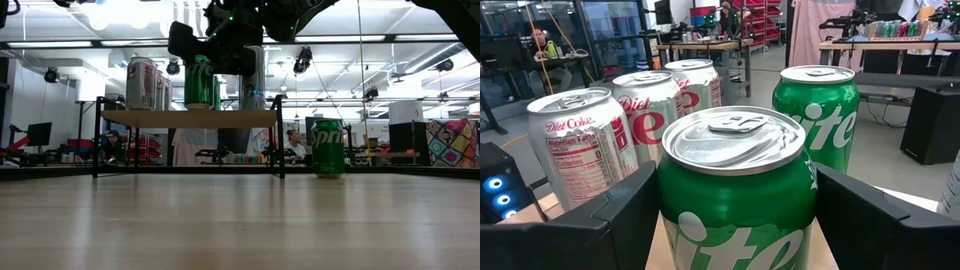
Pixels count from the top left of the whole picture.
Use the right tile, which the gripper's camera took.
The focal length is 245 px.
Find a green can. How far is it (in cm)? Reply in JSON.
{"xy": [735, 196], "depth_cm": 7.3}
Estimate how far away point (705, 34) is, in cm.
323.1
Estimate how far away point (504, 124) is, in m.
3.221
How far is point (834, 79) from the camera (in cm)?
16.8
